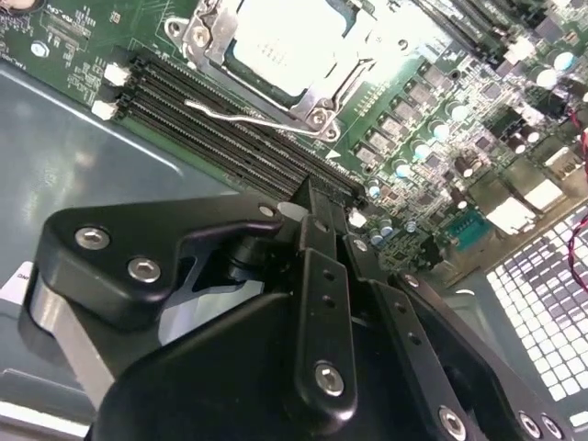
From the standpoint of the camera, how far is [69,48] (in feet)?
0.595

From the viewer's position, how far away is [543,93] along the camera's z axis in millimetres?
187

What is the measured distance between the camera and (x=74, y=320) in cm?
6.9

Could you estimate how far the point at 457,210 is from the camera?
9.21 inches

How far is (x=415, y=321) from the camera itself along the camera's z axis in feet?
0.302

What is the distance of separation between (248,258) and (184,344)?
0.045 metres

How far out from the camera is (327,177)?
0.219 metres

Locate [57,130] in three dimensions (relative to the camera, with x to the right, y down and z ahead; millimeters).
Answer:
(-129, -48, 197)

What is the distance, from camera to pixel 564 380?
0.512ft

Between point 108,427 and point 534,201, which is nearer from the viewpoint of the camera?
point 108,427

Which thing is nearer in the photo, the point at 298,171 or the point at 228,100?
the point at 228,100

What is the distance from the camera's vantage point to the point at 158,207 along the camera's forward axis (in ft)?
0.301

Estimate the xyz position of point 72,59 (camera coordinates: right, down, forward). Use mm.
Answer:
(-113, -81, 184)

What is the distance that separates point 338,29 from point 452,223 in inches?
5.64

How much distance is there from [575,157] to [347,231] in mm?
149

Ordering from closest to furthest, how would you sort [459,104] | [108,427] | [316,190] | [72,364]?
[108,427] → [72,364] → [316,190] → [459,104]

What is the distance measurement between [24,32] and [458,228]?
26.7cm

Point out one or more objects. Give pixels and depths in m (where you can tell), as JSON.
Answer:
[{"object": "cpu", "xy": [280, 41], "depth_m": 0.170}, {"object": "green motherboard", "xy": [432, 120], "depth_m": 0.198}, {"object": "thin wire lever", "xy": [249, 118]}]
